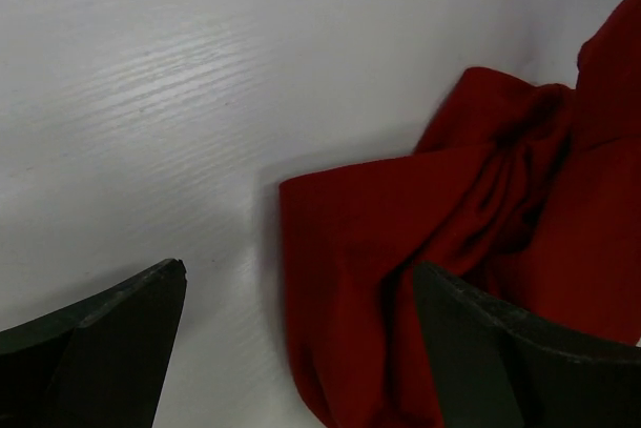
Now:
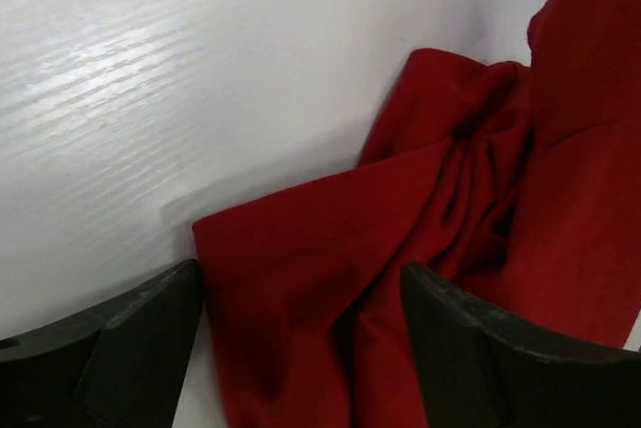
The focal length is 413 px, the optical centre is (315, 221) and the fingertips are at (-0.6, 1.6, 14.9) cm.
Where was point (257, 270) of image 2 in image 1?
[326, 228]
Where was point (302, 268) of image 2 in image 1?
[360, 230]
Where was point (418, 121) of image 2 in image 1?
[467, 125]
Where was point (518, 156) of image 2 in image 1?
[550, 160]
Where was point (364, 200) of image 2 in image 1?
[416, 179]
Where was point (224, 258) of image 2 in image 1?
[302, 214]
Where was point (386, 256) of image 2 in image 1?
[428, 230]
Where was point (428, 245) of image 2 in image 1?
[464, 226]
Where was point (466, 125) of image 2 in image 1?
[509, 133]
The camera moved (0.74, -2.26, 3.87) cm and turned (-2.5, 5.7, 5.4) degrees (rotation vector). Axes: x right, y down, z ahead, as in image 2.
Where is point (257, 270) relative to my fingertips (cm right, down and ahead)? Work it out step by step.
Same point in image 1: (326, 228)
Lens distortion: small
With the camera's turn undone = (326, 228) rotated by (2.5, -5.7, -5.4) degrees = (285, 211)
Disparity in y = 211 - 270 = -59 px
Pixels from centre = 211 - 221 = -10 px
Depth = (focal length * move down - pixels from centre * move ahead) / disparity = (413 * (-2.26) - (-10) * 3.87) / (-59) = (-933.38 - (-38.7)) / (-59) = -894.68 / (-59) = 15.2 cm
Right of the camera = (x - centre x) * depth / focal length = (257 - 315) * 15.2 / 413 = -2.1 cm
Down from the camera = (y - centre y) * depth / focal length = (270 - 221) * 15.2 / 413 = 1.8 cm
From the fingertips = (right, down, depth) - fingertips = (-2.1, 1.8, 15.2) - (-0.6, 1.6, 14.9) = (-1.5, 0.2, 0.3) cm
If I closed now, would that point be between the fingertips? yes
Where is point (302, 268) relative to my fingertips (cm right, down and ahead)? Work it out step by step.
Same point in image 1: (360, 230)
Lens distortion: small
With the camera's turn undone = (360, 230) rotated by (2.5, -5.7, -5.4) degrees = (319, 210)
Disparity in y = 210 - 268 = -58 px
Pixels from centre = 210 - 221 = -11 px
Depth = (focal length * move down - pixels from centre * move ahead) / disparity = (413 * (-2.26) - (-11) * 3.87) / (-58) = (-933.38 - (-42.57)) / (-58) = -890.81 / (-58) = 15.4 cm
Right of the camera = (x - centre x) * depth / focal length = (302 - 315) * 15.4 / 413 = -0.5 cm
Down from the camera = (y - centre y) * depth / focal length = (268 - 221) * 15.4 / 413 = 1.8 cm
From the fingertips = (right, down, depth) - fingertips = (-0.5, 1.8, 15.4) - (-0.6, 1.6, 14.9) = (0.1, 0.2, 0.5) cm
If I closed now, would that point be between the fingertips? yes
